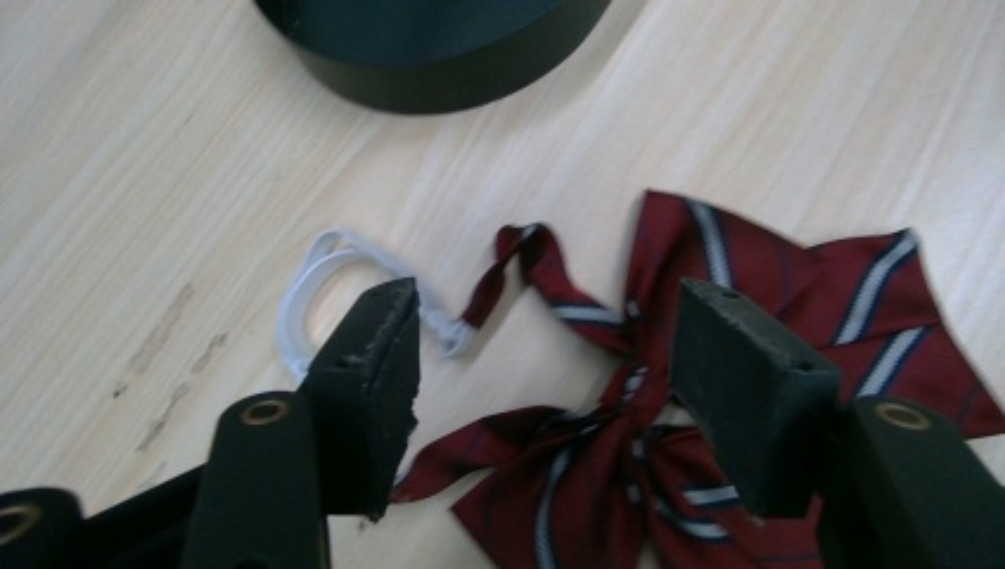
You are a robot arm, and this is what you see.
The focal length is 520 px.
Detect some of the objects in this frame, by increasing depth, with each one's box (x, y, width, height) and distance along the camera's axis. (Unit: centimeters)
- dark red striped bow: [396, 192, 609, 377], 14.9 cm
- white elastic cord: [277, 230, 197, 152], 19.3 cm
- black round container: [256, 0, 353, 114], 20.9 cm

